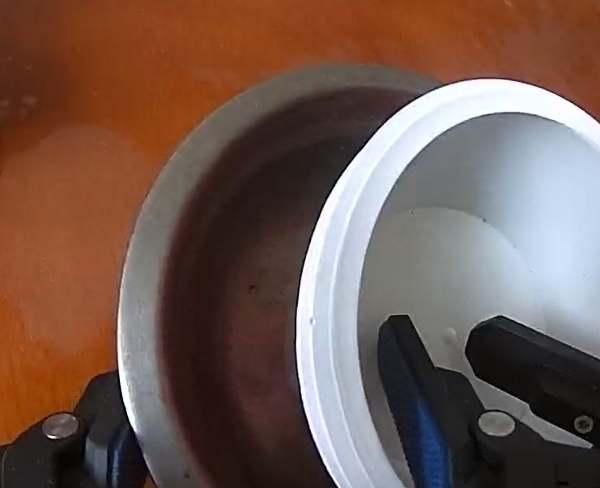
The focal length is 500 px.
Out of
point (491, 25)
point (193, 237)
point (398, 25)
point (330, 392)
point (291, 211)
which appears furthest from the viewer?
point (491, 25)

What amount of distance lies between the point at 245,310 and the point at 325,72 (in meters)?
0.06

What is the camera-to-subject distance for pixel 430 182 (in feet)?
0.42

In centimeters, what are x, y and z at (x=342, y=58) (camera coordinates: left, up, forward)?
(-1.8, 7.6, 19.6)

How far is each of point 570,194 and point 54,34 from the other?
17.7 cm

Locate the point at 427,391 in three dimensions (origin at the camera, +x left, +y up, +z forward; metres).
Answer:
(-0.025, -0.029, 0.092)

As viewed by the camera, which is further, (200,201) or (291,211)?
(291,211)

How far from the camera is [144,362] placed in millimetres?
88

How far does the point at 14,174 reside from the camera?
0.13 metres

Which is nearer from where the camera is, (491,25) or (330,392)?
(330,392)

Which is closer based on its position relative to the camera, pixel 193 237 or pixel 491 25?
pixel 193 237

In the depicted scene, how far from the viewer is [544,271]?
13.9cm

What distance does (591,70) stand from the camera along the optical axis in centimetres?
28.5

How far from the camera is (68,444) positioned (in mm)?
74

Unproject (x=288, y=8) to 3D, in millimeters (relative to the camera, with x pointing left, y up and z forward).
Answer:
(4, 100, 196)

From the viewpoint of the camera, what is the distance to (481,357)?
123 mm

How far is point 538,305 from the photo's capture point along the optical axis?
0.463ft

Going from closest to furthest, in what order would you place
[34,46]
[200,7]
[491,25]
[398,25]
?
[34,46]
[200,7]
[398,25]
[491,25]

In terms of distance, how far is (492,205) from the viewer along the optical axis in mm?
137

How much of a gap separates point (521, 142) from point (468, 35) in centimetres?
15.5

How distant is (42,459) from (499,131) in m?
0.12

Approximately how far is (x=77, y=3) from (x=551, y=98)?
0.17 meters

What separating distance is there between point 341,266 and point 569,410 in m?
0.07
